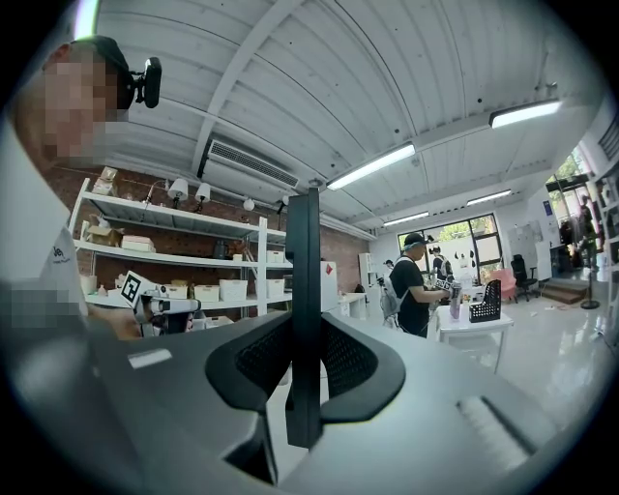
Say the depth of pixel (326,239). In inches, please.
147.7 in
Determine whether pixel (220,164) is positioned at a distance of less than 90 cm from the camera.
no
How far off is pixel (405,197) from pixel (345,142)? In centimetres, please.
228.9 cm
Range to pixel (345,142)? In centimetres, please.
166.4 cm
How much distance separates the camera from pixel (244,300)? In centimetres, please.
142.3 cm
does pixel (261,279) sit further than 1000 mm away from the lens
yes
